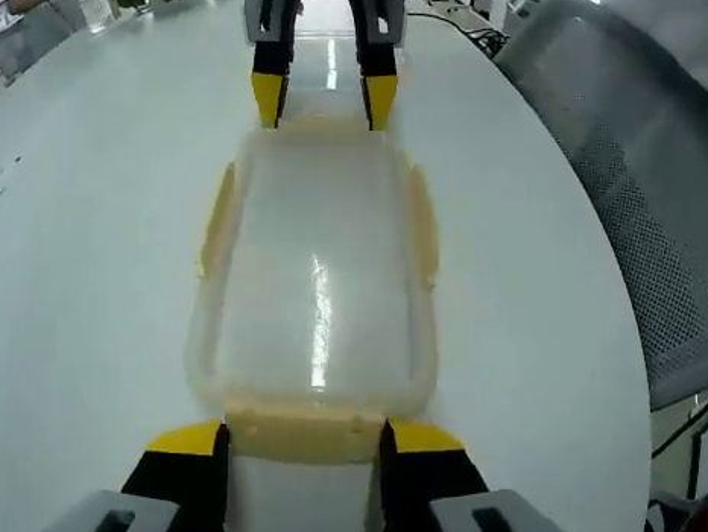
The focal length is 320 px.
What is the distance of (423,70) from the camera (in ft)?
0.952

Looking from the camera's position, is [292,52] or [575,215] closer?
[292,52]

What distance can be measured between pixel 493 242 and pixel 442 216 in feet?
0.112

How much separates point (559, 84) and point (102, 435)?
0.511 metres

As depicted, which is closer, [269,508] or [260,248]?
[269,508]

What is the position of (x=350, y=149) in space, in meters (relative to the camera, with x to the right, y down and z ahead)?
(-0.002, -0.079, 0.209)

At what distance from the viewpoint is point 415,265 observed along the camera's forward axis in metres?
0.166

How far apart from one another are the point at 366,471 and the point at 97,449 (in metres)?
0.132

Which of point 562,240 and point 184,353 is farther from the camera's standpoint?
point 562,240

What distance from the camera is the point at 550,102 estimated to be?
0.295 m

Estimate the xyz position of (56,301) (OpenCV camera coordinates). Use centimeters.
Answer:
(-18.6, 2.1, 13.7)

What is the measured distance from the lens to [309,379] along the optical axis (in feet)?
0.435

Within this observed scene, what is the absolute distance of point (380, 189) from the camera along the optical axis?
0.630ft

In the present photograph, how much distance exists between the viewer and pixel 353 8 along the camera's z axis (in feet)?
0.514

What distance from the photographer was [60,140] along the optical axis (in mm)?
225

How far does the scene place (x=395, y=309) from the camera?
0.154m

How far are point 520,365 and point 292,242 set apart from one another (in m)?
0.136
